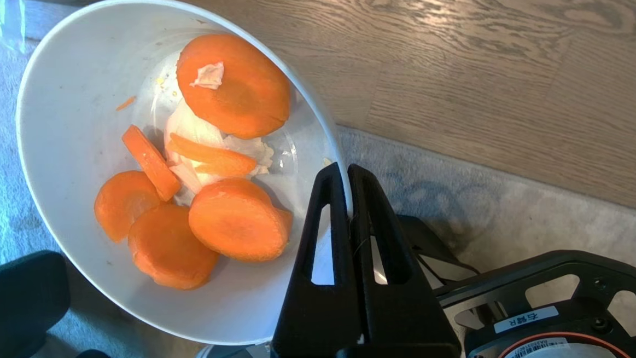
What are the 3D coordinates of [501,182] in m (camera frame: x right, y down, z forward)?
(0.374, 0.006, 0.712)

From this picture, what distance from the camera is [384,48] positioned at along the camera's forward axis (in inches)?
26.62

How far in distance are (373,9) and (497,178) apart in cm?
41.2

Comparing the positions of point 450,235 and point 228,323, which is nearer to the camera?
point 228,323

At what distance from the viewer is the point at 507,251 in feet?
2.487

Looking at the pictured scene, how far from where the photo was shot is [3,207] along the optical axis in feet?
3.377

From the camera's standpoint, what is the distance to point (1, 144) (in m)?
0.952

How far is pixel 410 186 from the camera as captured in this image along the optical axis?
0.753 meters

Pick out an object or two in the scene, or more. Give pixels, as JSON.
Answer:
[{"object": "dish", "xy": [76, 126]}]

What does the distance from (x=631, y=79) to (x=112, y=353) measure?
60.36 inches

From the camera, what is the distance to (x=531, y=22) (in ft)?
2.015

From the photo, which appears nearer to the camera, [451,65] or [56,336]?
[451,65]

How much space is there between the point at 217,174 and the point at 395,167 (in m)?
0.630

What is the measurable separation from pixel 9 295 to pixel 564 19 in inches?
53.87

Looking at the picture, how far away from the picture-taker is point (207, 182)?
149 mm

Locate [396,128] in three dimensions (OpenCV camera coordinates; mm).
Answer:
(160, -103, 720)

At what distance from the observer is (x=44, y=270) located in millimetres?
977

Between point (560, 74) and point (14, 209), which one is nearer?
point (560, 74)
